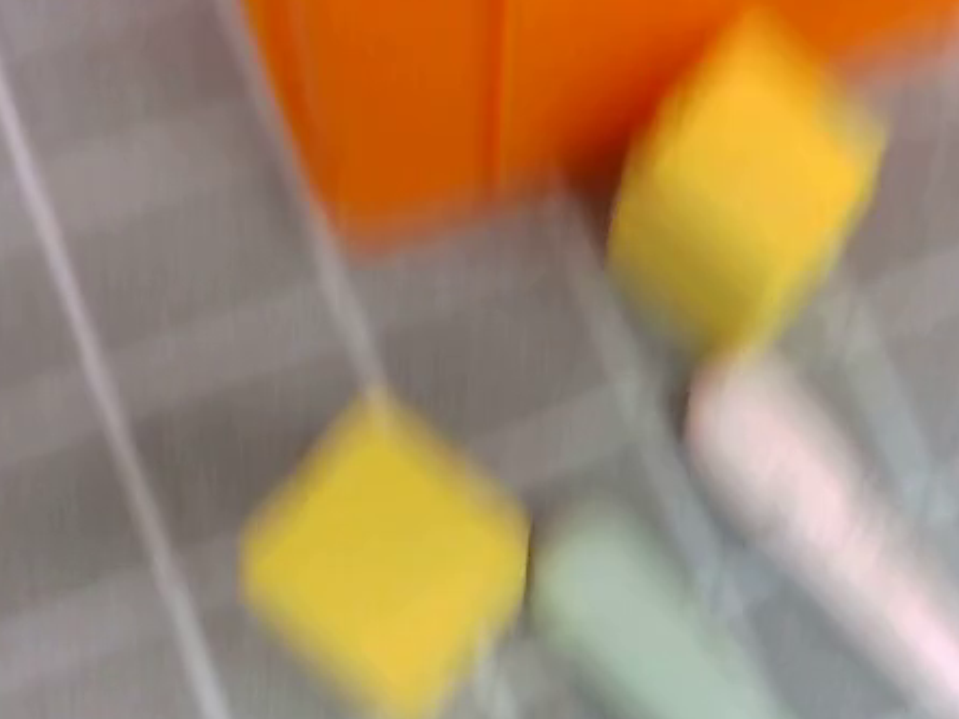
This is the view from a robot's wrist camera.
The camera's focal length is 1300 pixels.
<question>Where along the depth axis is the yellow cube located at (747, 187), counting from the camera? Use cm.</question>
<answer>About 26.8 centimetres from the camera.</answer>
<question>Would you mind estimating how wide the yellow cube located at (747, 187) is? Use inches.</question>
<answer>Close to 1.8 inches.</answer>
